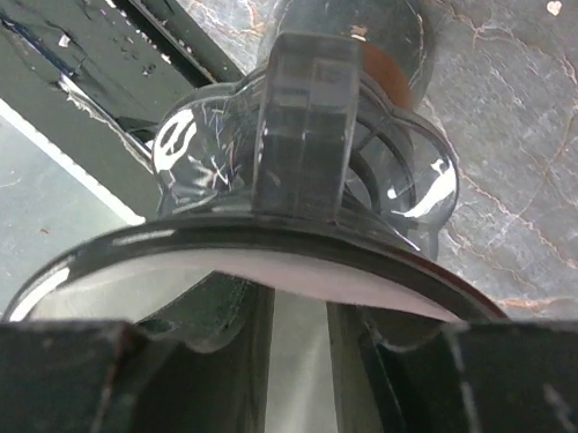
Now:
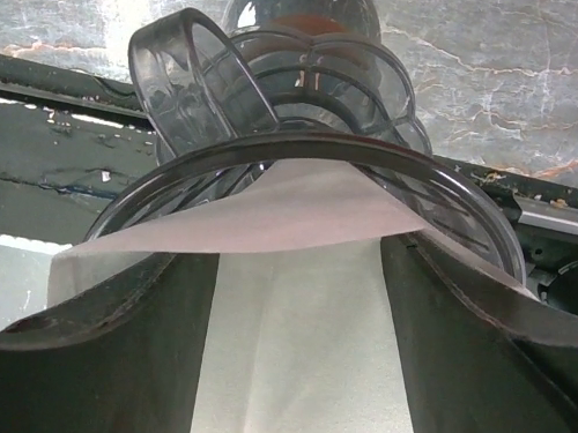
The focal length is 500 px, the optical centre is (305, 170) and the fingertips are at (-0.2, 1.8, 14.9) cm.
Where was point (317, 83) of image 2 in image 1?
[367, 143]
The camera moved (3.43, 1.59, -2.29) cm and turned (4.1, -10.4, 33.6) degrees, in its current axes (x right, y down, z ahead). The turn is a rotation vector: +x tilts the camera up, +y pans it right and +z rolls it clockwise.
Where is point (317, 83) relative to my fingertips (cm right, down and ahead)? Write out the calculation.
In image 1: (367, 143)
Lens distortion: small
Without the rotation = (367, 143) rotated by (-4.1, 10.4, -33.6) degrees = (440, 119)
Shift in x = 440 - 317 = 123 px
Pixels from centre = 440 - 305 = 135 px
Depth = (focal length × move right - pixels from centre × move ahead) / shift = (500 × 3.43 - 135 × (-2.29)) / 123 = (1715 - (-309.15)) / 123 = 2024.15 / 123 = 16.5 cm
Right of the camera = (x - centre x) × depth / focal length = (317 - 305) × 16.5 / 500 = 0.4 cm
Down from the camera = (y - centre y) × depth / focal length = (83 - 170) × 16.5 / 500 = -2.9 cm
Offset = (right, down, depth) - fingertips = (0.4, -2.9, 16.5) - (-0.2, 1.8, 14.9) = (0.6, -4.7, 1.6) cm
If I closed now, would that point be between the fingertips? no
